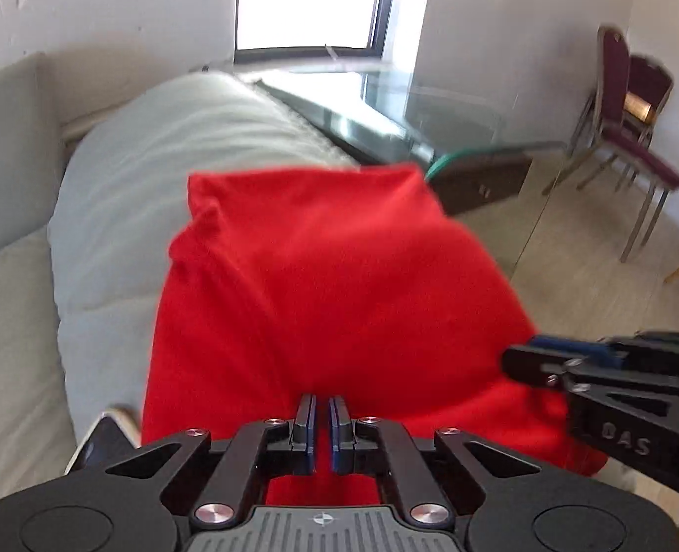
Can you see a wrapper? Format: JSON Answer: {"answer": false}
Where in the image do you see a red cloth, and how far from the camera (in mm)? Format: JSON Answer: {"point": [320, 277], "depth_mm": 180}
